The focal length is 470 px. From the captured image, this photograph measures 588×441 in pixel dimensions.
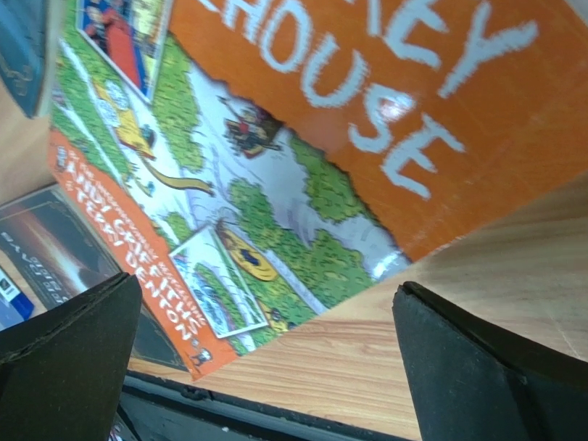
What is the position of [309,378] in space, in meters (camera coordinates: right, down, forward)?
(0.008, 0.079, 0.234)

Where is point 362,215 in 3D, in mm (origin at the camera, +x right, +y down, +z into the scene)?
(16, -1, 108)

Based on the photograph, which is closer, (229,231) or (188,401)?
(229,231)

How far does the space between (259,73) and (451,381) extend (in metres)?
0.081

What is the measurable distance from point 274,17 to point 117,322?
0.088 meters

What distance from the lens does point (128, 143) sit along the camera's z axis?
0.536 ft

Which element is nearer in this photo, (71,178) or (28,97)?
(28,97)

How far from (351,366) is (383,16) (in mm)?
159

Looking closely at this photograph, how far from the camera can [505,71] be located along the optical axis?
0.078 m

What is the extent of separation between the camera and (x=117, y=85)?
15.1 centimetres

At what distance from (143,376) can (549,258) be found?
36.4 cm

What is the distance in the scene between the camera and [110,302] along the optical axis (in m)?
0.120

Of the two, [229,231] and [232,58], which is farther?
[229,231]

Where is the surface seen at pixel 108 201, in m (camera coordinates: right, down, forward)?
(-0.080, -0.008, 0.196)

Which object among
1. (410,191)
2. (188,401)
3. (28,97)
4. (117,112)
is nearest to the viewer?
(410,191)

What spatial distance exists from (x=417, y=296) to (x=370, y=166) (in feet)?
0.144

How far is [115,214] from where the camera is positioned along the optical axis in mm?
198

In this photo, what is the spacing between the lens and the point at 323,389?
23.1 centimetres

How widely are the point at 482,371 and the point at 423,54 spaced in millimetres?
58

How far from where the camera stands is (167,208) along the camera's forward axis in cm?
16.6

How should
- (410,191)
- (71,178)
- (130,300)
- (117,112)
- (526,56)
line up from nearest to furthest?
(526,56), (410,191), (130,300), (117,112), (71,178)

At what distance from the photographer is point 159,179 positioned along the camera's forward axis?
0.525 feet

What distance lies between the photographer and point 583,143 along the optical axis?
0.077m
